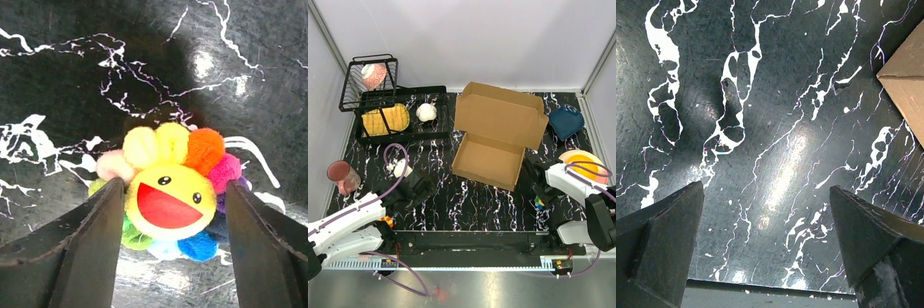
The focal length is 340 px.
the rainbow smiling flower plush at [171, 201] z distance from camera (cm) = 13
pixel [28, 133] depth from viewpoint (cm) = 15
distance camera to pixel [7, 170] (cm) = 15
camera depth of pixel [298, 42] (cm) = 14
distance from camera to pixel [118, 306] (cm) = 19
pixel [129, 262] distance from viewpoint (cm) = 18
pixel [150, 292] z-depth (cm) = 19
